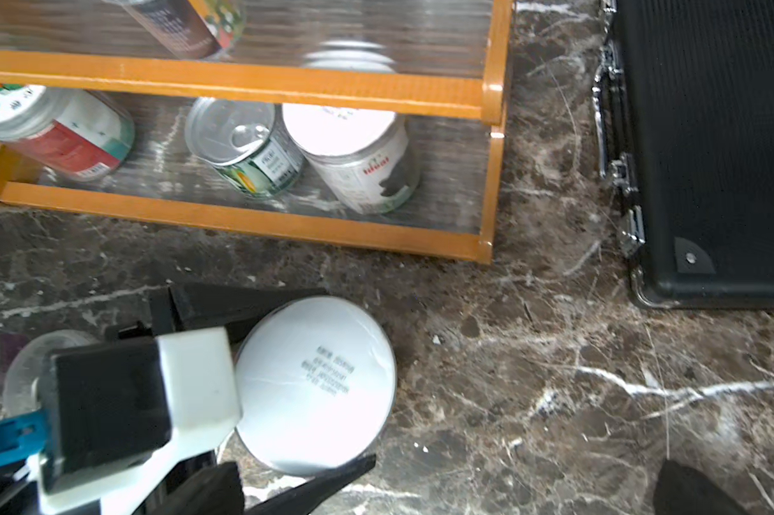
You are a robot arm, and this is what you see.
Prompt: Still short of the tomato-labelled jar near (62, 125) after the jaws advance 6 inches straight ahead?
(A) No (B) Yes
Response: (B)

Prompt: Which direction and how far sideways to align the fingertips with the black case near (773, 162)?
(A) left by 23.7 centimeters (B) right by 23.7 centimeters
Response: (B)

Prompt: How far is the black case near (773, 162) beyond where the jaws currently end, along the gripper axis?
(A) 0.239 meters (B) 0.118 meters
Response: (A)

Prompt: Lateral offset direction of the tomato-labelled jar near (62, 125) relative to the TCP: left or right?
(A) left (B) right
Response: (A)

